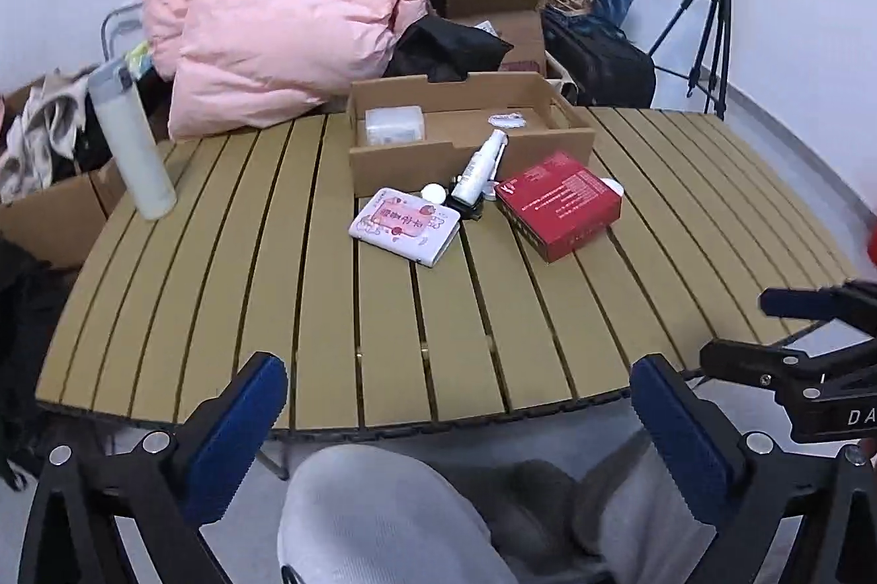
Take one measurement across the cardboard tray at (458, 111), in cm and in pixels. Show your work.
Real size ≈ 33.2 cm
Opposite edges: (351, 140), (585, 119)
Apparent size = sqrt((585 - 351)^2 + (140 - 119)^2) = 235 px
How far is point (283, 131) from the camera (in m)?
0.602
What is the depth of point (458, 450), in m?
0.710
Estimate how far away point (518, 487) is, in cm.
65.2
